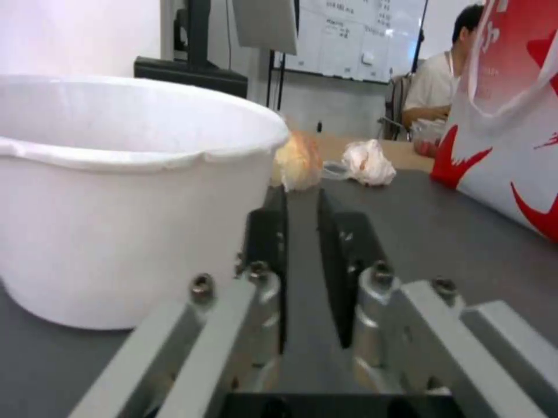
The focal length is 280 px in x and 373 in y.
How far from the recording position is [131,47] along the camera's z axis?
0.582 meters

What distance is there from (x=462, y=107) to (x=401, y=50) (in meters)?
2.994

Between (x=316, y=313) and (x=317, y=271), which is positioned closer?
(x=316, y=313)

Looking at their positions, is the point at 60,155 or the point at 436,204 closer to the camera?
the point at 60,155

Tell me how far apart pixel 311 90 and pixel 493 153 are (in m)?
2.751

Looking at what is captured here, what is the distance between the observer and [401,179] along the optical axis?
50.4cm

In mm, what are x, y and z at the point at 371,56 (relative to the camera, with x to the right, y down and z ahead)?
(971, -1209, 2946)

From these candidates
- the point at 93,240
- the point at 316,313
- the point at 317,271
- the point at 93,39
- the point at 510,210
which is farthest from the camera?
the point at 93,39

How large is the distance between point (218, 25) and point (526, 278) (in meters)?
2.755

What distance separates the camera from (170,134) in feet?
0.978

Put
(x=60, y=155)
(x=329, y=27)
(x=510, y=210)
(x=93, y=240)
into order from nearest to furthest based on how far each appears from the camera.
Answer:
(x=60, y=155) → (x=93, y=240) → (x=510, y=210) → (x=329, y=27)

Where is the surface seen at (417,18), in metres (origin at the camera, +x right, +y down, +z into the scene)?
(1.472, -1.520, 2.961)

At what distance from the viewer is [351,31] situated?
280.2 cm

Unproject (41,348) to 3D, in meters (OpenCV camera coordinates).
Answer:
(-0.131, 0.058, 0.154)

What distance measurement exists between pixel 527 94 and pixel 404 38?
3100 mm

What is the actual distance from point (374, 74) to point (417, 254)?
10.060 feet

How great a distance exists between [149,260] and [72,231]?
0.117 feet

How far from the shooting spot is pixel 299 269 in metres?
0.249

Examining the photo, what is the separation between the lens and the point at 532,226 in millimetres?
399

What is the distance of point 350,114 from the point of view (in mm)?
3250

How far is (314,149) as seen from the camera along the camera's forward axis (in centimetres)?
38.6

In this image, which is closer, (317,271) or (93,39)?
(317,271)

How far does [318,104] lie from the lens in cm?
310.1
